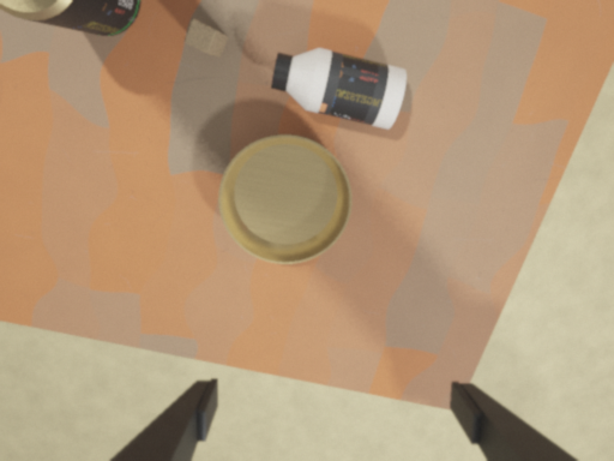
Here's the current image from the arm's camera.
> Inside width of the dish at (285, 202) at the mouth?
119 mm
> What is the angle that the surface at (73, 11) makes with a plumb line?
0°
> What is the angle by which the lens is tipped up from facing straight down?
19°
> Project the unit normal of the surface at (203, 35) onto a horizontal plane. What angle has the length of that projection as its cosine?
90°
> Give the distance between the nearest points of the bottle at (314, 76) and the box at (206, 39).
46 mm
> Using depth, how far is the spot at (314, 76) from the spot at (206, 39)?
86 mm
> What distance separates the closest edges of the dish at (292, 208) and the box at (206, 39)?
77 mm
